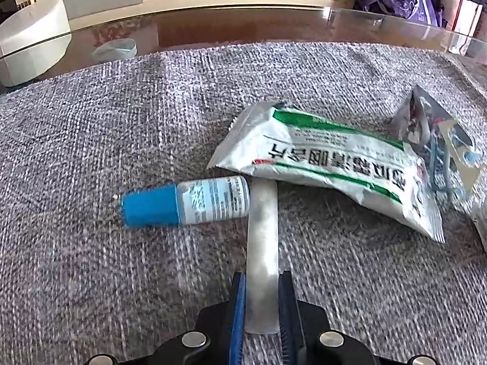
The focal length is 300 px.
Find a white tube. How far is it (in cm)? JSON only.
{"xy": [262, 243], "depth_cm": 12.9}
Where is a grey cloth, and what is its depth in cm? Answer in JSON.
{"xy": [17, 234], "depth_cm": 12.4}
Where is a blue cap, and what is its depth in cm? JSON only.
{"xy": [152, 206], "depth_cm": 12.4}
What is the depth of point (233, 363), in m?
0.070
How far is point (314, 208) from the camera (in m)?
0.152
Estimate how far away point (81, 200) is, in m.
0.140
